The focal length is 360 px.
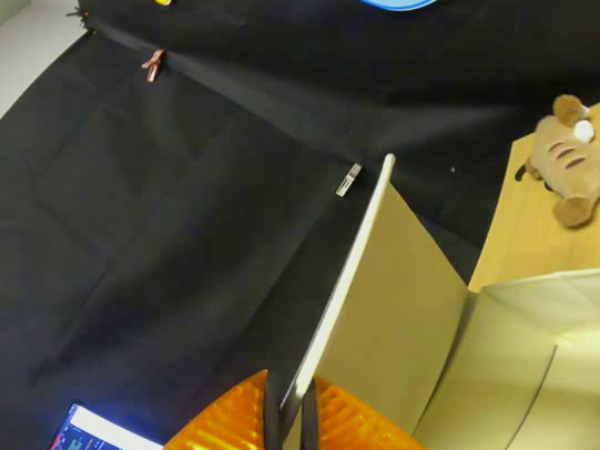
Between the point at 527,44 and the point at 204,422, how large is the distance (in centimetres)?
70.5

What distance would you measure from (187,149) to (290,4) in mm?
520

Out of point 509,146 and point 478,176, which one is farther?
point 478,176

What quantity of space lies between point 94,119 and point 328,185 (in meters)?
0.745

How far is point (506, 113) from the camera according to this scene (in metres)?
0.664

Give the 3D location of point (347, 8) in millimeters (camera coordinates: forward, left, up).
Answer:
(585, -95, 483)

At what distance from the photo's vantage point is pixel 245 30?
770 mm

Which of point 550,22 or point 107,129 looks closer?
point 550,22

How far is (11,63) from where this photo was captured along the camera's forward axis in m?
0.929

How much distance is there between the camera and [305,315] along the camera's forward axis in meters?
0.871

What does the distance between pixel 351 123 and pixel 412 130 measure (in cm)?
16.5

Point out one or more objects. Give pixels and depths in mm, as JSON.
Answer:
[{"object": "brown plush toy", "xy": [572, 165], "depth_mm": 384}]

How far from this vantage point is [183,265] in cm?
86.7

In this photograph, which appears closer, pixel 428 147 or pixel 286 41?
pixel 286 41

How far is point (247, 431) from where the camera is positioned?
0.290 ft

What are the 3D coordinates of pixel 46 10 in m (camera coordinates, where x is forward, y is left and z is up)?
(1.017, 1.110, 1.085)

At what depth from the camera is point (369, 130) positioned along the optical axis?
0.907 m

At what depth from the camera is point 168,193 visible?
911mm
